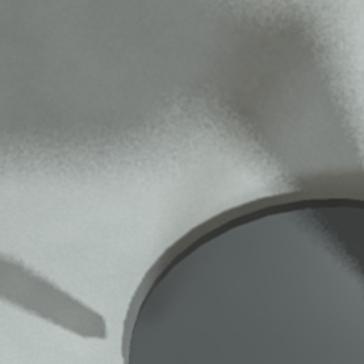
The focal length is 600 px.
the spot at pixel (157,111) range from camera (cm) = 12.8
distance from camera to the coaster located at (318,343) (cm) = 15.0
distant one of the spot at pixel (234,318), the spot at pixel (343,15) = spot at pixel (234,318)
